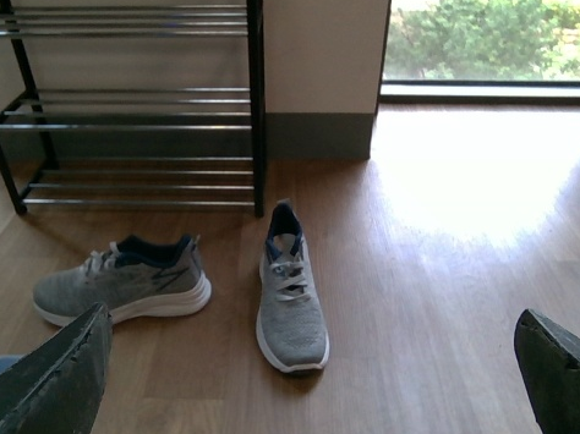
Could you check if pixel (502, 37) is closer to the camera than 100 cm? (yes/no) no
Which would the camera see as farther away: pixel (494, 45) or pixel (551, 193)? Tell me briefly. Of pixel (494, 45) and pixel (551, 193), the more remote from the camera is pixel (494, 45).
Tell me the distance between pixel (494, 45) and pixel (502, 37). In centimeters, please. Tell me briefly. The 3D distance between pixel (494, 45) and pixel (502, 37) comes to 3.2 cm.
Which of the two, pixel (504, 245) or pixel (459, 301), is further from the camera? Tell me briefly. Out of pixel (504, 245) and pixel (459, 301), the one further from the camera is pixel (504, 245).
